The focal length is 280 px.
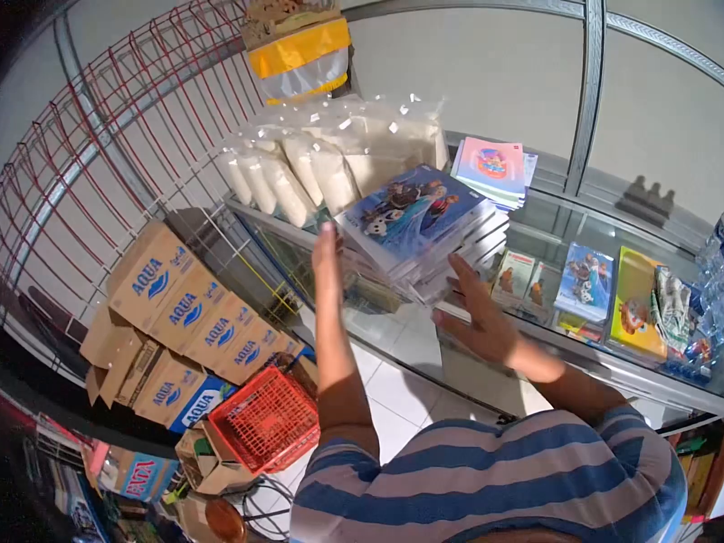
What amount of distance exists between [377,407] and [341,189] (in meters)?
1.22

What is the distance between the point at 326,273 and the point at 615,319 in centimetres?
64.2

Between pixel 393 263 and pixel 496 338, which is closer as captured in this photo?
pixel 496 338

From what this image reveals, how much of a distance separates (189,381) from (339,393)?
3.196 feet

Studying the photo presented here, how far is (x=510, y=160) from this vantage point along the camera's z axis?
1.869ft

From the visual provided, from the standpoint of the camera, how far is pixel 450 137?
1210mm

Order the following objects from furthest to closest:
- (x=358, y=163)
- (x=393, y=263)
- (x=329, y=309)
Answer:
(x=358, y=163), (x=329, y=309), (x=393, y=263)

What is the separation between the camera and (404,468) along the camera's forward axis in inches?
9.93

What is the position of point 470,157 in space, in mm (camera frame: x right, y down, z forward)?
(256, -274, 594)

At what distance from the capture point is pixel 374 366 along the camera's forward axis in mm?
1599

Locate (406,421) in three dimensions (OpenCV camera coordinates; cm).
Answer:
(21.7, 80.0, 131.6)

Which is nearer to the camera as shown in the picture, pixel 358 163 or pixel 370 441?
pixel 370 441

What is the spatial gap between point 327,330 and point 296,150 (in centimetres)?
46.7

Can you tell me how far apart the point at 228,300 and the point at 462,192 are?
3.305ft

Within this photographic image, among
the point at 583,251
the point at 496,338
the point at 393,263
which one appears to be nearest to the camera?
the point at 496,338

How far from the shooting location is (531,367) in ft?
0.95

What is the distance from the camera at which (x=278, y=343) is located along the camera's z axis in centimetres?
138.9

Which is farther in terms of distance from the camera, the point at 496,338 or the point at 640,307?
the point at 640,307

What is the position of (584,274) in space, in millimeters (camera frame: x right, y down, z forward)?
(574, 15, 553)

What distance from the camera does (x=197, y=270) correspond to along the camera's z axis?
91.9cm

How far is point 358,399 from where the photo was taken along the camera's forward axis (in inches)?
17.74

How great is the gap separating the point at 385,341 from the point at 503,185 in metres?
1.15

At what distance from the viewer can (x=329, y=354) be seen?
0.44 meters
